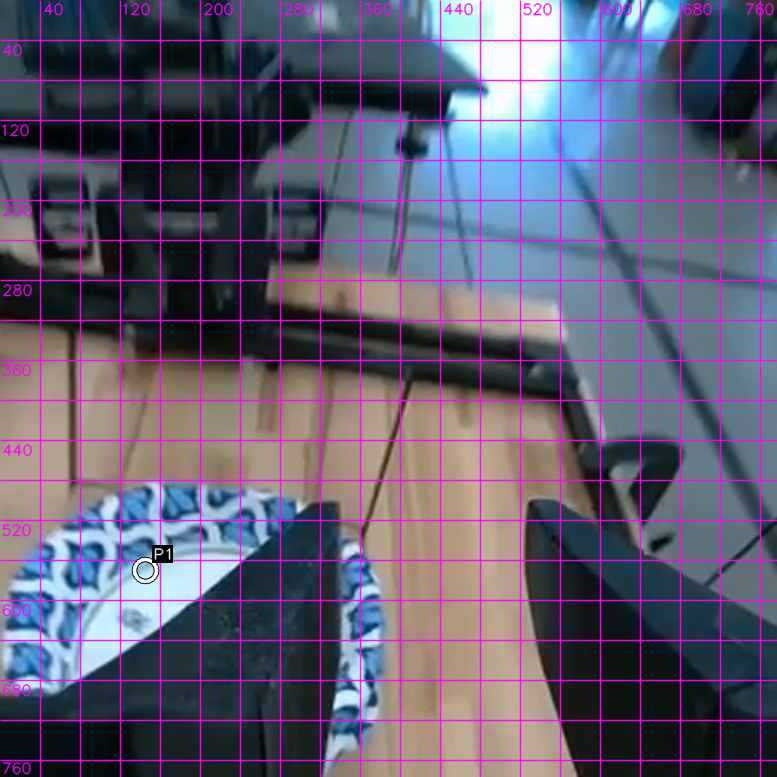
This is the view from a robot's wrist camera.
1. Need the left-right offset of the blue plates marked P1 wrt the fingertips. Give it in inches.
Left 5.4 inches
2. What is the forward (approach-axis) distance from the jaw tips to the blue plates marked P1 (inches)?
11.3 inches
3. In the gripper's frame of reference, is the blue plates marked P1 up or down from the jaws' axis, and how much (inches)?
Down 7.6 inches
